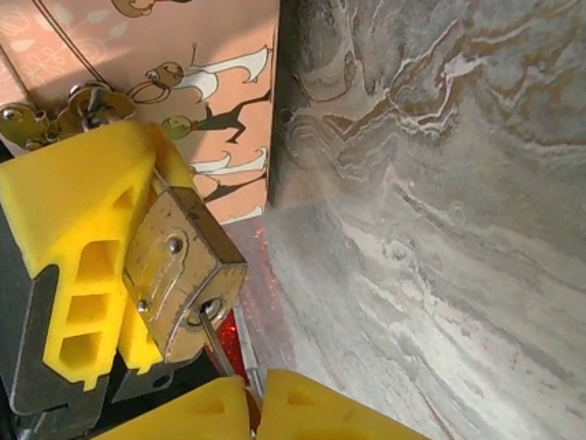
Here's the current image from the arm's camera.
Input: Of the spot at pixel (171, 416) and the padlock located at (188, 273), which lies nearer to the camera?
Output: The spot at pixel (171, 416)
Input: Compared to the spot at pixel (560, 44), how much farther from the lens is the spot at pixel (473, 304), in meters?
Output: Roughly 0.037 m
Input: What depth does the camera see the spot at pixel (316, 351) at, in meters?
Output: Roughly 0.242 m
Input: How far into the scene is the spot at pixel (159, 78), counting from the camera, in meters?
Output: Roughly 0.145 m
